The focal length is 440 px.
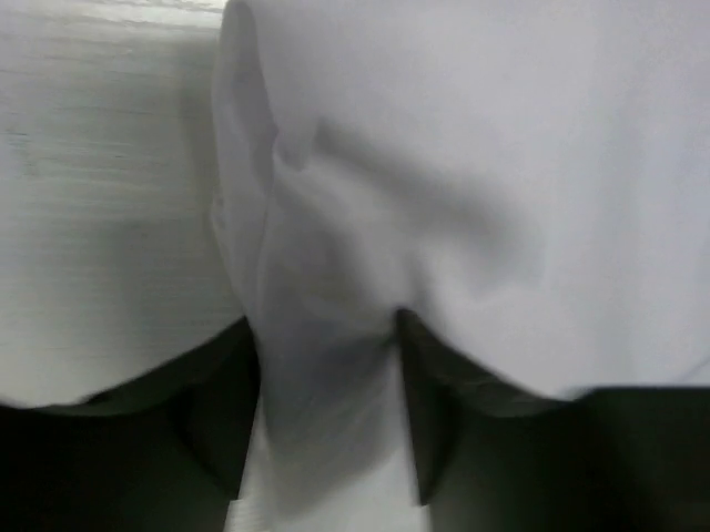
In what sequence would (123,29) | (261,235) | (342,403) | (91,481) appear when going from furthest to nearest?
(342,403) > (261,235) > (123,29) > (91,481)

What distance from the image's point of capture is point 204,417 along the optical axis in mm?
83

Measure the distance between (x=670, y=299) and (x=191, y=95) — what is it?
0.229 meters

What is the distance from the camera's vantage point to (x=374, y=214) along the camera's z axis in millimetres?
144

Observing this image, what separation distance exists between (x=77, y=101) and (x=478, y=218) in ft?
0.414

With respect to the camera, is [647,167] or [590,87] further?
[647,167]

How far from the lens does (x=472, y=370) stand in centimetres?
9.1

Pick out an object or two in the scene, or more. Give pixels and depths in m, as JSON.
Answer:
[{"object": "white t-shirt", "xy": [333, 222], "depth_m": 0.138}]

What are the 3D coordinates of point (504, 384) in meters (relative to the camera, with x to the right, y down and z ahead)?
(0.030, 0.022, 0.083)

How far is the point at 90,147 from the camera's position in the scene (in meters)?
0.112

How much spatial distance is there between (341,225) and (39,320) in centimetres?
9.4

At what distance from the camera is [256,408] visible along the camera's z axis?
0.129 meters

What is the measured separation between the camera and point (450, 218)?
6.01 inches

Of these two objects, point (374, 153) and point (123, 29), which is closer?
point (123, 29)

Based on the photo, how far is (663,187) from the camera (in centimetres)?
18.0

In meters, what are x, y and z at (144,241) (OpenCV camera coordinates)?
(-0.059, -0.009, 0.127)

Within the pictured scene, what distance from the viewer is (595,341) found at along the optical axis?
20.6cm

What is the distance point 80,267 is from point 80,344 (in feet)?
0.086
